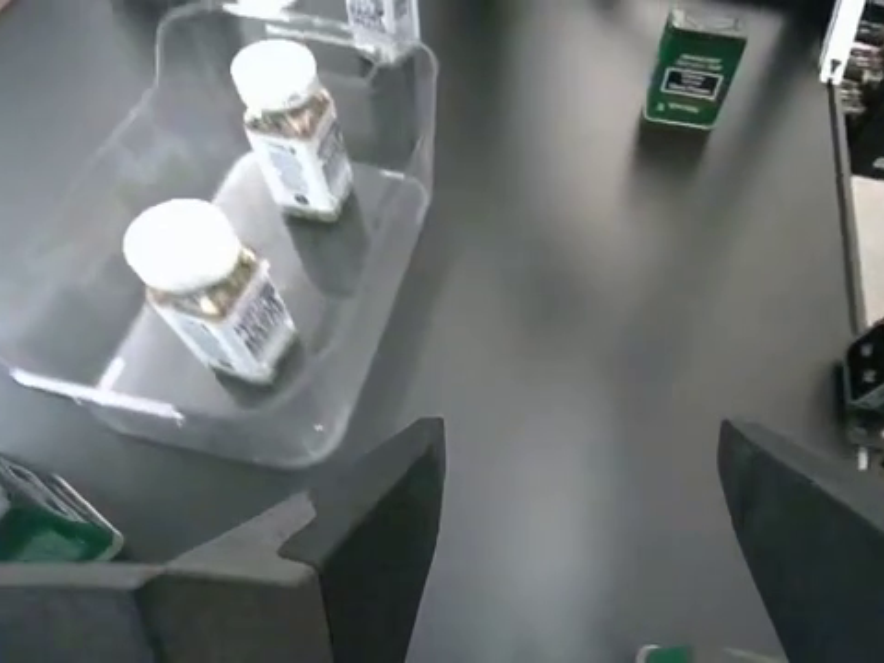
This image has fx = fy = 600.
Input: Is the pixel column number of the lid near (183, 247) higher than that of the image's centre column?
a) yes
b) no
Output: b) no
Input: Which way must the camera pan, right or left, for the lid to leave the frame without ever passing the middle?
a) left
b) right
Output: b) right
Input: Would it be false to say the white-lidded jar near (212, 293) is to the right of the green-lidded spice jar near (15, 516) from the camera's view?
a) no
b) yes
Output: a) no
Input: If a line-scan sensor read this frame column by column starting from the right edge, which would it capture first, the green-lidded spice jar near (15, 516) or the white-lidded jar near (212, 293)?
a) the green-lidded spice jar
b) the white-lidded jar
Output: b) the white-lidded jar
